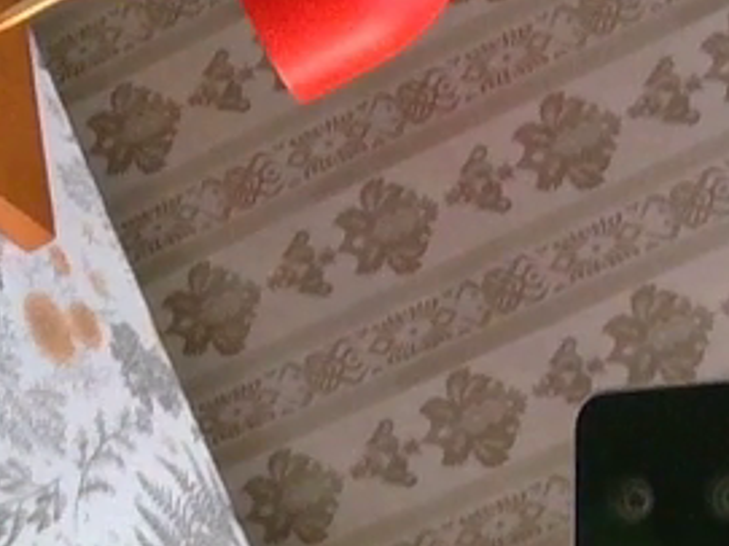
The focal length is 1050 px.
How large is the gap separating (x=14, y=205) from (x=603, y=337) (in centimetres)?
37.5

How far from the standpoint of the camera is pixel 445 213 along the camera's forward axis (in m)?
0.707

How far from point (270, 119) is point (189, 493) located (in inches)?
10.31

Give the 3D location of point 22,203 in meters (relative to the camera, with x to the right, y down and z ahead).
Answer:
(-0.176, -0.036, 0.547)

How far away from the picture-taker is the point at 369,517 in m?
0.713

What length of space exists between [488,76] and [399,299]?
6.39 inches

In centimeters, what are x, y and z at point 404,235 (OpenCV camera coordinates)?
(2.8, -2.6, 71.2)

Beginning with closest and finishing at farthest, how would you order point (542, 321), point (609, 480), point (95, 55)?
point (609, 480) → point (542, 321) → point (95, 55)

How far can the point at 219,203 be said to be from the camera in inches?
29.03

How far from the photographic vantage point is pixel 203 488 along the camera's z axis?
643 millimetres

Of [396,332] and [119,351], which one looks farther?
[396,332]

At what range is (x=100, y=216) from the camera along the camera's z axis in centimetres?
68.1

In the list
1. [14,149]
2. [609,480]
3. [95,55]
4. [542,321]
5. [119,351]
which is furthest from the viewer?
[95,55]

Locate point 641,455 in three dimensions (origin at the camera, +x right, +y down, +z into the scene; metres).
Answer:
(0.051, 0.034, 0.192)

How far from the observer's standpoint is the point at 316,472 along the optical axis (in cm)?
72.1

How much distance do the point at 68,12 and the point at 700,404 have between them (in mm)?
671

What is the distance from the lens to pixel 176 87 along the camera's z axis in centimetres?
74.5

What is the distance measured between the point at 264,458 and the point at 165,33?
1.008 ft

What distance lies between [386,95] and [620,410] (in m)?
0.540

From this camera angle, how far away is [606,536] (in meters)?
0.191

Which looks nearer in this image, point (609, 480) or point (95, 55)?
point (609, 480)

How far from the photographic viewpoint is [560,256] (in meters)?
0.692
